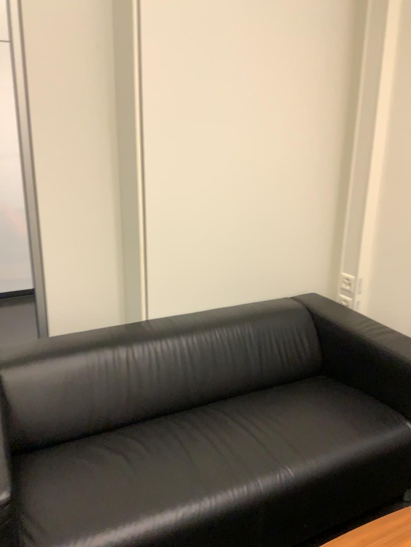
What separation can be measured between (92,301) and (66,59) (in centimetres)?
107

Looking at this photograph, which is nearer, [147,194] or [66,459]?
[66,459]

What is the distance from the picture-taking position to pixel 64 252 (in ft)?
6.80

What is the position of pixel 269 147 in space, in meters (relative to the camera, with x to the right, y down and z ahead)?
(0.30, -0.56, 2.13)

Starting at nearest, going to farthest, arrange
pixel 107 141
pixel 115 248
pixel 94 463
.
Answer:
pixel 94 463
pixel 107 141
pixel 115 248

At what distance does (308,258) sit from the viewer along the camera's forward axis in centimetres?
241

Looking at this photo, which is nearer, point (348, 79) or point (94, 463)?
point (94, 463)

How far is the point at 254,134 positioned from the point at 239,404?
3.93 ft

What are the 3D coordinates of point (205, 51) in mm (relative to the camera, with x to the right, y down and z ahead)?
(4, -889, 1876)

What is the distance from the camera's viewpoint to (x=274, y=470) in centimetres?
146

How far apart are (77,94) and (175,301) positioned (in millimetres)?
994

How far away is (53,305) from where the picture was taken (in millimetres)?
2107

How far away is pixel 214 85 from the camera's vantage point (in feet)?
6.33

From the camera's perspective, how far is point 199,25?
184 centimetres

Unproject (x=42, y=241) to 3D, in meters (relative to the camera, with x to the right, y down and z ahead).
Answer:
(-0.71, -0.11, 1.99)

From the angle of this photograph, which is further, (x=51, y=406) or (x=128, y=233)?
(x=128, y=233)

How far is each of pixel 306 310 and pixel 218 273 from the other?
480mm

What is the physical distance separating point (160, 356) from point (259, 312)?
560mm

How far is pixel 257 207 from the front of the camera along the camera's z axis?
7.18 feet

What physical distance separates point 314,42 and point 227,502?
1.93 meters

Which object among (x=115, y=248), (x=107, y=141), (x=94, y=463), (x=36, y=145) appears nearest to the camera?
(x=94, y=463)

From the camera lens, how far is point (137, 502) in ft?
4.33

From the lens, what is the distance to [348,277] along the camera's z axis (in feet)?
7.57
